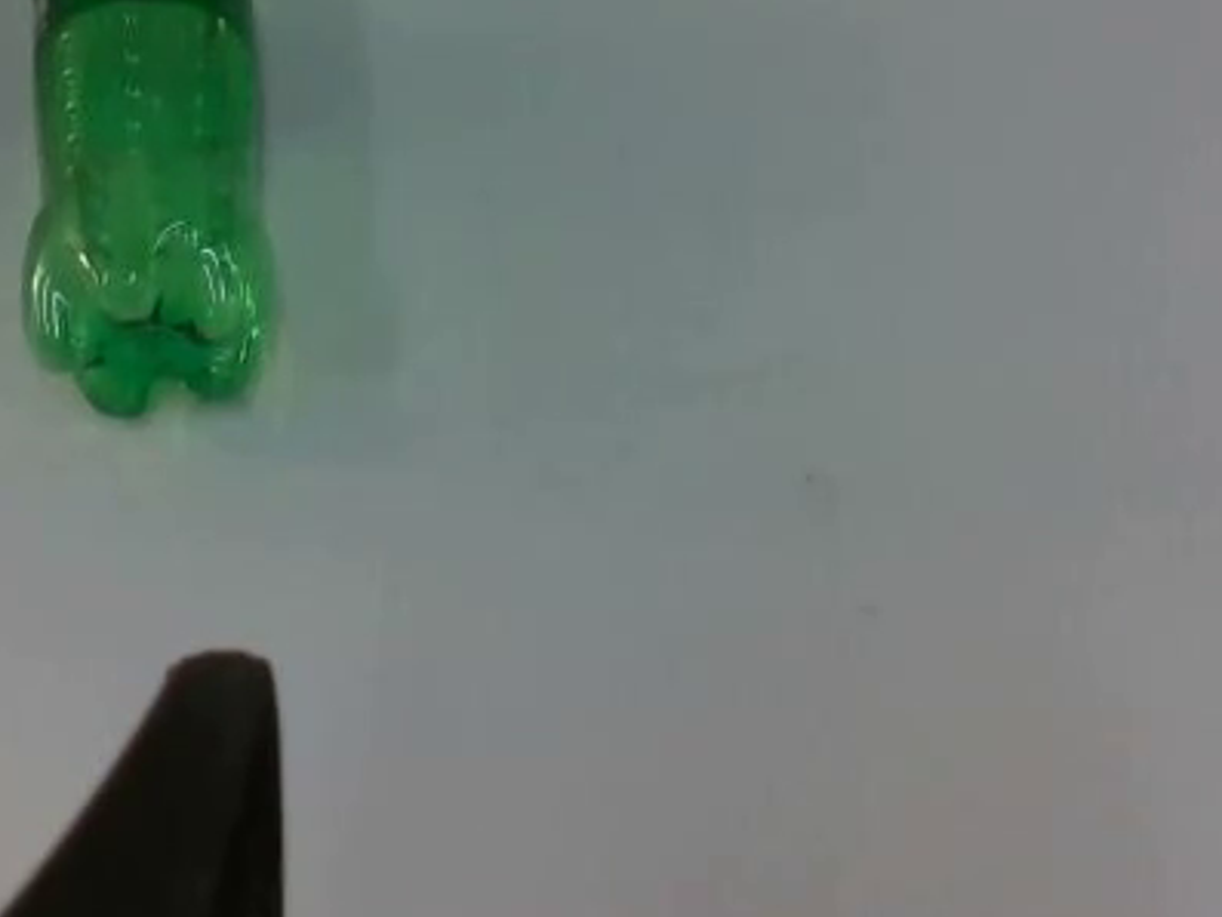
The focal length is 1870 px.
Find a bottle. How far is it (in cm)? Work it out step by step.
Pixel: (149, 278)
Endpoints: (35, 75), (257, 75)
Span in the image = 257 - 35 = 222 px
Physical span ~ 5.8 cm
Depth = focal length * physical span / span in the image = 1870 * 5.8 / 222 = 48.9 cm
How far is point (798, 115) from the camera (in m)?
0.534
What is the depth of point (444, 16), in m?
0.567
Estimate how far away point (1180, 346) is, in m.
0.476
